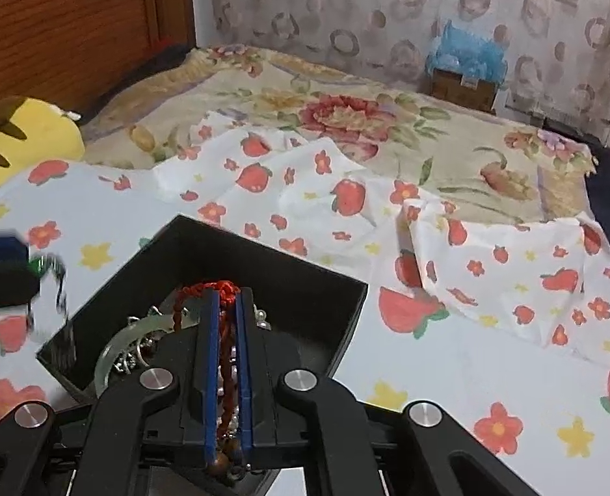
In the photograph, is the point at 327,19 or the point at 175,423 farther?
the point at 327,19

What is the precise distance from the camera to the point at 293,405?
0.081 meters

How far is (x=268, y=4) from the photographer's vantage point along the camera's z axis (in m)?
1.820

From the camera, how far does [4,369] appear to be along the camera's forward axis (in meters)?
0.208

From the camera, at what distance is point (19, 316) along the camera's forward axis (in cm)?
24.0

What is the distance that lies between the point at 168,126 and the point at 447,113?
0.801m

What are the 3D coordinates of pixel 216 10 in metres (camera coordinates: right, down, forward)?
(-0.453, -1.335, 1.937)

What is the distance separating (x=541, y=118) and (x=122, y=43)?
6.045 ft

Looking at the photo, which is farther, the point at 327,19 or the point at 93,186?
the point at 327,19

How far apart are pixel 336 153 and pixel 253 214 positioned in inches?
11.56

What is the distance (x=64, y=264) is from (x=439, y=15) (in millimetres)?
1899

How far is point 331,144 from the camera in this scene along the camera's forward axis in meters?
0.871

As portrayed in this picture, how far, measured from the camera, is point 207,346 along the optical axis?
3.65 inches

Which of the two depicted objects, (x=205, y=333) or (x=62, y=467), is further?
(x=205, y=333)

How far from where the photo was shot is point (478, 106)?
5.079 feet

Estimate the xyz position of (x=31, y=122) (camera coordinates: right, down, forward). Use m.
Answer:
(-0.475, -0.215, 0.559)

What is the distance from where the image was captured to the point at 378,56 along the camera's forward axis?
182.5cm
